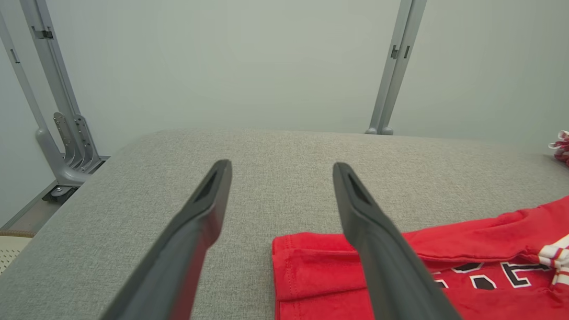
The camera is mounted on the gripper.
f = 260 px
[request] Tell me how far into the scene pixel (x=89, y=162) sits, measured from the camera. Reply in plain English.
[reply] The distance from the camera to pixel (x=89, y=162) is 85.0 cm.
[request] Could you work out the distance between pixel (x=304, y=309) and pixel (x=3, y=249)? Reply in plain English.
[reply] Measured in 3D, the distance from pixel (x=304, y=309) to pixel (x=3, y=249) is 72.1 cm.
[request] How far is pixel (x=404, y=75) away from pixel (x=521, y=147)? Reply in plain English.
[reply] The actual distance between pixel (x=404, y=75) and pixel (x=521, y=147) is close to 34.9 cm.
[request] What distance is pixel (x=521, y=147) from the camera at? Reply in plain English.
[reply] The distance from the camera to pixel (x=521, y=147) comes out to 52.5 cm.
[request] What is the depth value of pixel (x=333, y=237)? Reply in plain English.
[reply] The distance between the lens and pixel (x=333, y=237) is 25.8 cm.
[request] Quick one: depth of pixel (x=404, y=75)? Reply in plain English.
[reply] As far as I can tell, pixel (x=404, y=75) is 75.5 cm from the camera.
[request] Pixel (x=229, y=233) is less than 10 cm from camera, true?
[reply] No
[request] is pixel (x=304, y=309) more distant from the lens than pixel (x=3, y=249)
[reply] No
